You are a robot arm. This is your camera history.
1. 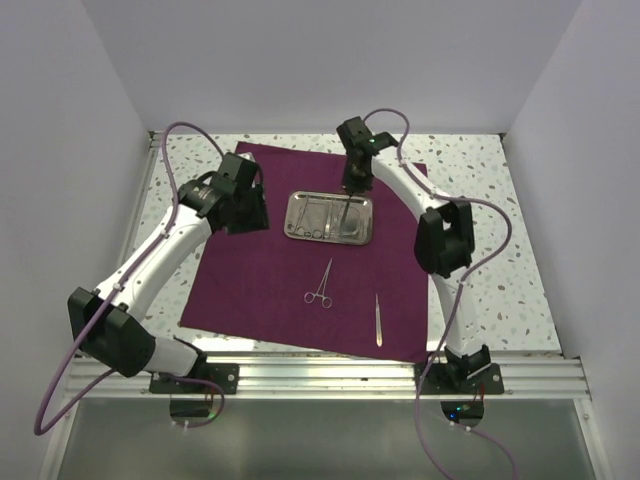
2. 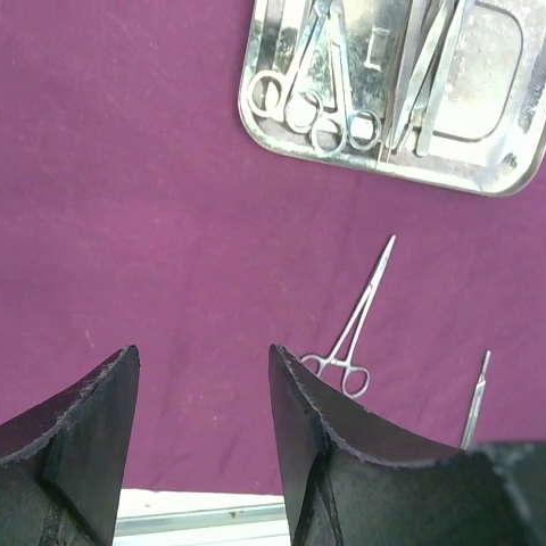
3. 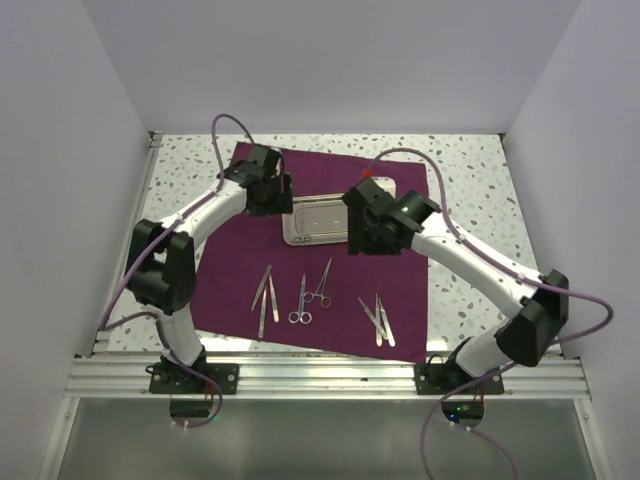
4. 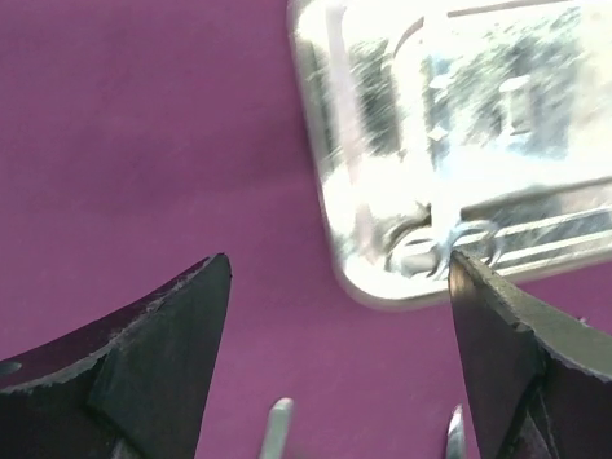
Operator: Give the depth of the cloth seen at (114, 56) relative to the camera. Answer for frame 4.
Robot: 193 millimeters
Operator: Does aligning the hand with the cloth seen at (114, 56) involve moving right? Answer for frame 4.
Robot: no
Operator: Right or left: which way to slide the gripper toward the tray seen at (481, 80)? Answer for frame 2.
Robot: right
